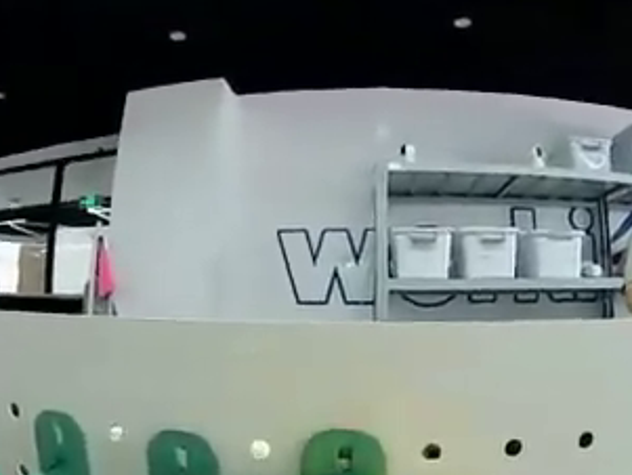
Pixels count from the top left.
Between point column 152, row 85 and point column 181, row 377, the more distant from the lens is point column 152, row 85.
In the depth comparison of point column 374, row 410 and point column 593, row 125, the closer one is point column 374, row 410.
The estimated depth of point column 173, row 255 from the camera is 2.5m.
